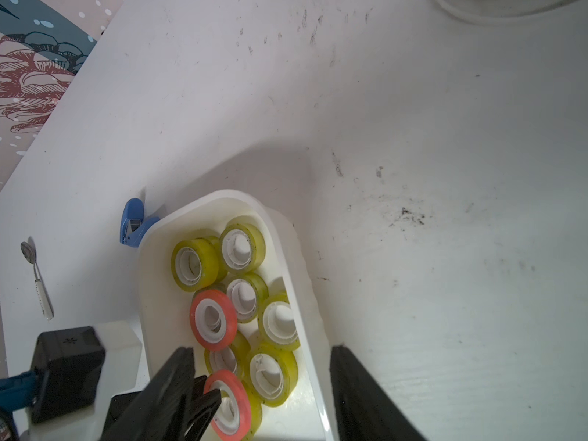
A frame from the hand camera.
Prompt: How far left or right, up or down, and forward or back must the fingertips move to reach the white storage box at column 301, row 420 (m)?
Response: 0.037 to the right; 0.160 down; 0.060 forward

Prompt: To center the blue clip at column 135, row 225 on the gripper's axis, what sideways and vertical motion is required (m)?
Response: 0.167 to the left; 0.068 down

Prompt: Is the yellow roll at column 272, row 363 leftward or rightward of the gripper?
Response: right

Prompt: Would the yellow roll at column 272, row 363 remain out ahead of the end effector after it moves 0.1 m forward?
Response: no

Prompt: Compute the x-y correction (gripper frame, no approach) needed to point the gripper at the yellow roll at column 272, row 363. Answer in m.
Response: 0.011 to the right; 0.114 down

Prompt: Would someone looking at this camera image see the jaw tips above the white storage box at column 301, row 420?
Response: yes

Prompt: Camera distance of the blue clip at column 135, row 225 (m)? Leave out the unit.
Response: 0.330

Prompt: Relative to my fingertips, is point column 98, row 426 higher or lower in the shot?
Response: lower

